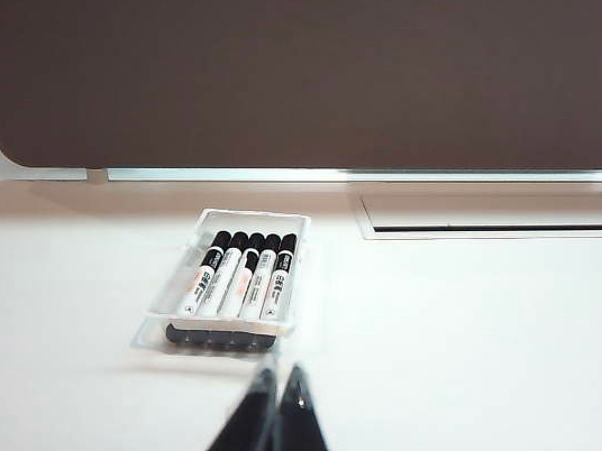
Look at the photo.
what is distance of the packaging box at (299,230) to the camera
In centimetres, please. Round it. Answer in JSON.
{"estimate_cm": 49}

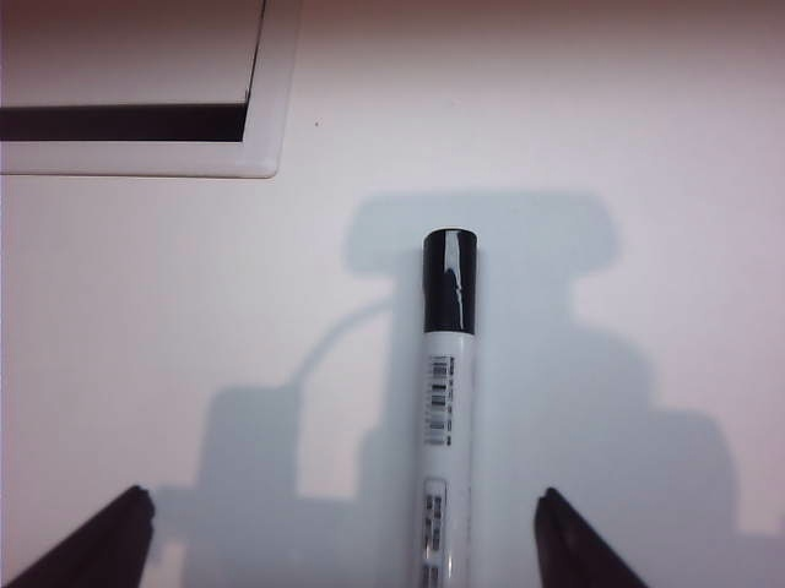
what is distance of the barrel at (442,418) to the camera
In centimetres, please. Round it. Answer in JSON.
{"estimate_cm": 15}

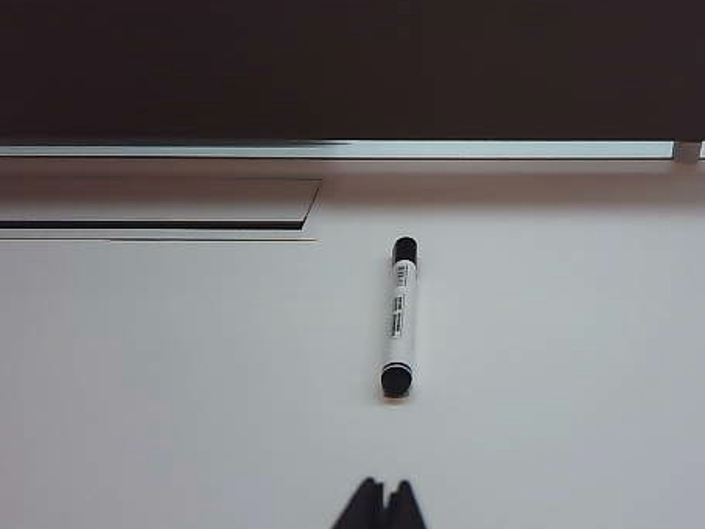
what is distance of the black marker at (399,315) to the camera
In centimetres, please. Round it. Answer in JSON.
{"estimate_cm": 39}

